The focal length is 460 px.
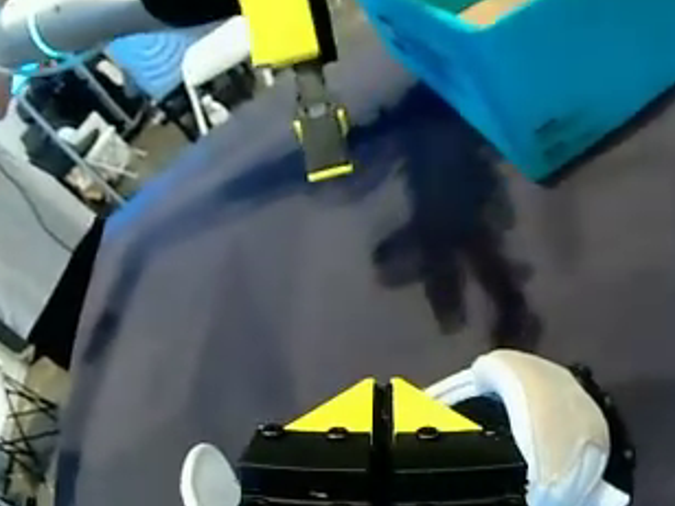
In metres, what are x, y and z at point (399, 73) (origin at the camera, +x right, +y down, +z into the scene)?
(0.078, -0.230, 0.557)

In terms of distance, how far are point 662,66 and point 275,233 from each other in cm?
41.0

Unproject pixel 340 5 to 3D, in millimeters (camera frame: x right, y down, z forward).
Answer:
(-10, -2108, 3550)

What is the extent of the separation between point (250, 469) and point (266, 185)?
516 millimetres

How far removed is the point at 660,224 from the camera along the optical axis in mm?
247

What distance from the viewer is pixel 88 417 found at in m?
0.496

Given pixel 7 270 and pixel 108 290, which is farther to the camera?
pixel 7 270

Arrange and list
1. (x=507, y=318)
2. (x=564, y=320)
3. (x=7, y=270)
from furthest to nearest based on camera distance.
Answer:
(x=7, y=270)
(x=507, y=318)
(x=564, y=320)

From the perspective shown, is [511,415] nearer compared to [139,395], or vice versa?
[511,415]

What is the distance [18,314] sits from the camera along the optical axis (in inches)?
31.70

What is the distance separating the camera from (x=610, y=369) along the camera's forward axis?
22.1 cm

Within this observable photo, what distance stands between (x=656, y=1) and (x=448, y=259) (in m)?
0.258

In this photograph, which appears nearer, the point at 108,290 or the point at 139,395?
the point at 139,395

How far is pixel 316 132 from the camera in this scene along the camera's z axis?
0.230 m

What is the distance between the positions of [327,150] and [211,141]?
64.3cm

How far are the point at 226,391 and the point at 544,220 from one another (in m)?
0.298

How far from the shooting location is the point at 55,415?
219.5cm

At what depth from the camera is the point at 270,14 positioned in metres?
0.134

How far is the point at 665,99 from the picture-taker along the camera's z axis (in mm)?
294

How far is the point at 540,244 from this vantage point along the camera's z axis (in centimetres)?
29.9

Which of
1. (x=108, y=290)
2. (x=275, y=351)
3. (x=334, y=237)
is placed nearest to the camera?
(x=275, y=351)

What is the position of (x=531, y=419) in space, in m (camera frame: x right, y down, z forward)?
(0.058, 0.053, 0.127)

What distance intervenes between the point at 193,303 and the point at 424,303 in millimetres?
286
